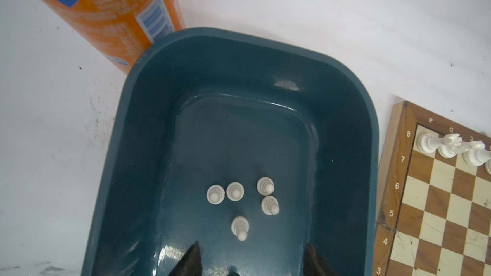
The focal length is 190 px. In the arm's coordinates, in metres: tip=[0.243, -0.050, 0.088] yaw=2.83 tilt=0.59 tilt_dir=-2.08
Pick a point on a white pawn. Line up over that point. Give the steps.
White pawn: at (239, 223)
Going straight down, the gripper lands at: (240, 219)
Gap right in the picture ≈ -0.001 m
Gap up in the picture ≈ -0.003 m
Picture right, in the arm's axes = (cos(yaw), sin(yaw)) = (cos(2.83), sin(2.83)) = (-0.952, 0.307)
Picture up, in the arm's axes = (-sin(yaw), cos(yaw)) = (-0.307, -0.952)
Move = gap right * picture right + gap up * picture up = -0.001 * (-0.952, 0.307) + (-0.003) * (-0.307, -0.952) = (0.002, 0.003) m
Goal = tip + move = (0.243, -0.050) + (0.002, 0.003) = (0.245, -0.047) m
Length of the move = sqrt(0.002^2 + 0.003^2) = 0.004 m
Lined up already (within 0.02 m)? 0.004 < 0.02, so yes
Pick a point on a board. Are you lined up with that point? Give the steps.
Board: at (448, 256)
Going straight down, the gripper lands at: (240, 219)
Gap right in the picture ≈ 0.201 m
Gap up in the picture ≈ -0.038 m
Picture right, in the arm's axes = (cos(yaw), sin(yaw)) = (cos(2.83), sin(2.83)) = (-0.952, 0.307)
Picture up, in the arm's axes = (-sin(yaw), cos(yaw)) = (-0.307, -0.952)
Move = gap right * picture right + gap up * picture up = 0.201 * (-0.952, 0.307) + (-0.038) * (-0.307, -0.952) = (-0.180, 0.098) m
Goal = tip + move = (0.243, -0.050) + (-0.180, 0.098) = (0.063, 0.048) m
Length of the move = sqrt((-0.180)^2 + 0.098^2) = 0.205 m
Lined up (within 0.02 m)? 0.205 >= 0.02, so no
